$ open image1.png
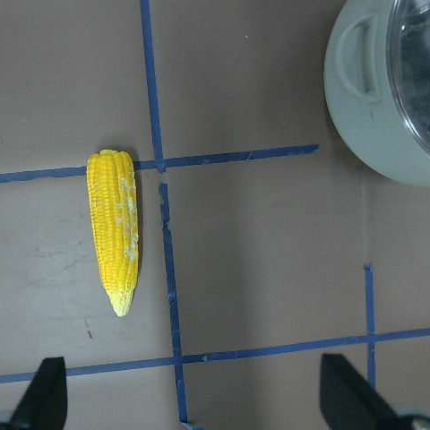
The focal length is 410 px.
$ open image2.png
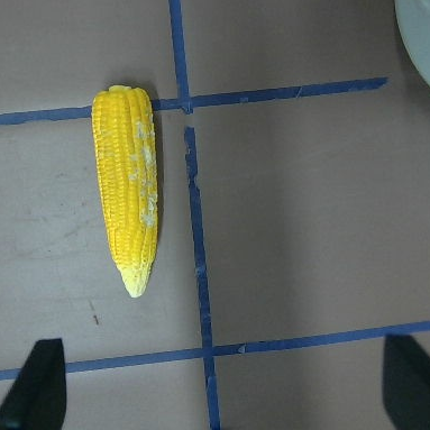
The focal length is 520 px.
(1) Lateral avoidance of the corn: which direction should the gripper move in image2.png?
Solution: right
